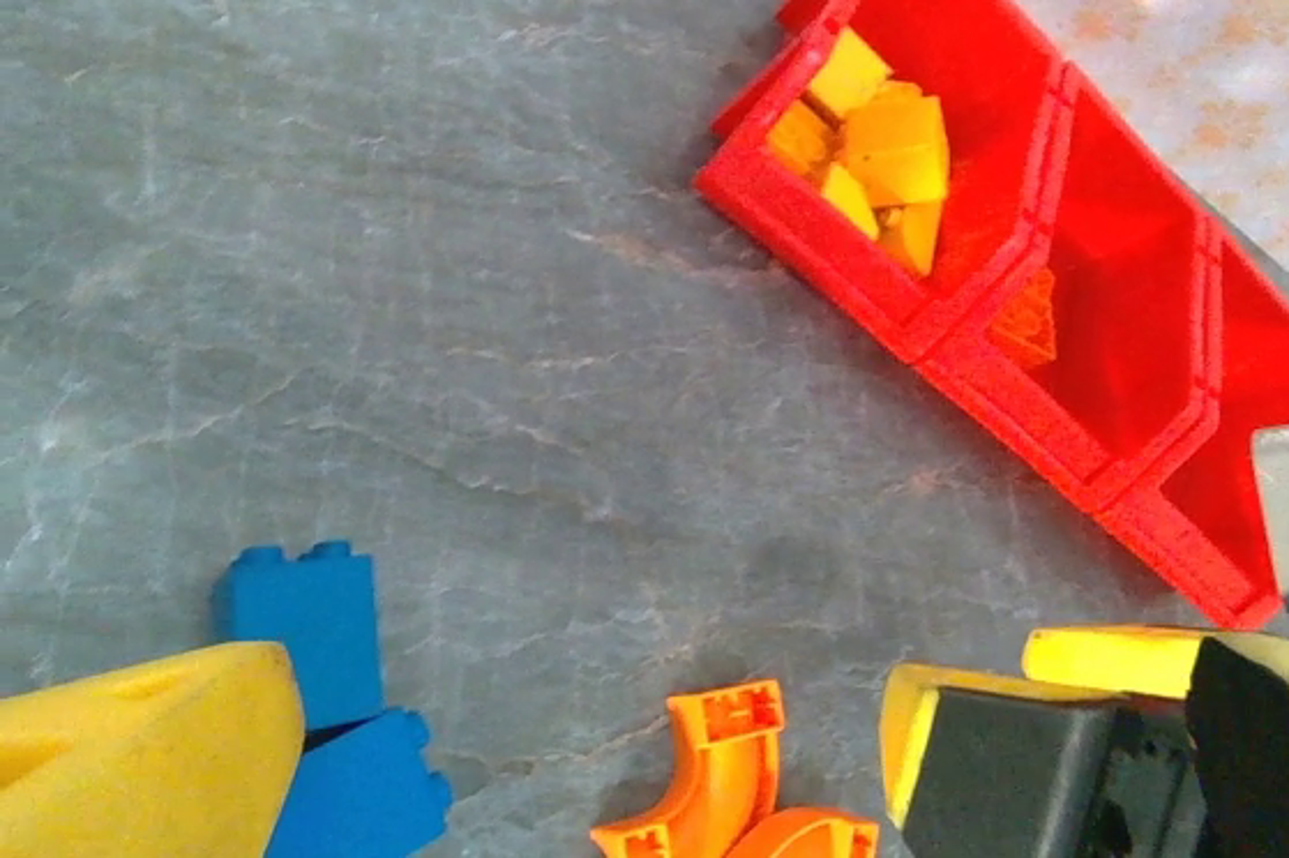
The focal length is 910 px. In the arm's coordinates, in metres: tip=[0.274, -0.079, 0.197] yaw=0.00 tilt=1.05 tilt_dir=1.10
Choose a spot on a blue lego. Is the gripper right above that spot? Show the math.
Blue lego: at (310, 605)
Going straight down, the gripper lands at: (329, 729)
Offset right in the image ≈ -0.009 m
Offset up in the image ≈ 0.027 m
Image right, in the arm's axes = (cos(yaw), sin(yaw)) = (cos(0.00), sin(0.00)) = (1.000, 0.000)
Image up, in the arm's axes = (-sin(yaw), cos(yaw)) = (0.000, 1.000)
Move = offset right * image right + offset up * image up = -0.009 * (1.000, 0.000) + 0.027 * (0.000, 1.000) = (-0.009, 0.027) m
New position = tip + move = (0.274, -0.079) + (-0.009, 0.027) = (0.265, -0.052) m
Length of the move = sqrt((-0.009)^2 + 0.027^2) = 0.028 m
Lined up (within 0.02 m)? 0.028 >= 0.02, so no
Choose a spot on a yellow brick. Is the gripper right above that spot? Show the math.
Yellow brick: at (893, 144)
Going straight down, the gripper lands at: (329, 729)
Offset right in the image ≈ 0.183 m
Offset up in the image ≈ 0.232 m
Image right, in the arm's axes = (cos(yaw), sin(yaw)) = (cos(0.00), sin(0.00)) = (1.000, 0.000)
Image up, in the arm's axes = (-sin(yaw), cos(yaw)) = (0.000, 1.000)
Move = offset right * image right + offset up * image up = 0.183 * (1.000, 0.000) + 0.232 * (0.000, 1.000) = (0.183, 0.232) m
New position = tip + move = (0.274, -0.079) + (0.183, 0.232) = (0.457, 0.153) m
Length of the move = sqrt(0.183^2 + 0.232^2) = 0.295 m
Lined up (within 0.02 m)? 0.295 >= 0.02, so no
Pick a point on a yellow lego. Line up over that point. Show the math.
Yellow lego: at (854, 70)
Going straight down, the gripper lands at: (329, 729)
Offset right in the image ≈ 0.171 m
Offset up in the image ≈ 0.271 m
Image right, in the arm's axes = (cos(yaw), sin(yaw)) = (cos(0.00), sin(0.00)) = (1.000, 0.000)
Image up, in the arm's axes = (-sin(yaw), cos(yaw)) = (0.000, 1.000)
Move = offset right * image right + offset up * image up = 0.171 * (1.000, 0.000) + 0.271 * (0.000, 1.000) = (0.171, 0.271) m
New position = tip + move = (0.274, -0.079) + (0.171, 0.271) = (0.445, 0.192) m
Length of the move = sqrt(0.171^2 + 0.271^2) = 0.320 m
Already lined up (within 0.02 m)? 0.320 >= 0.02, so no
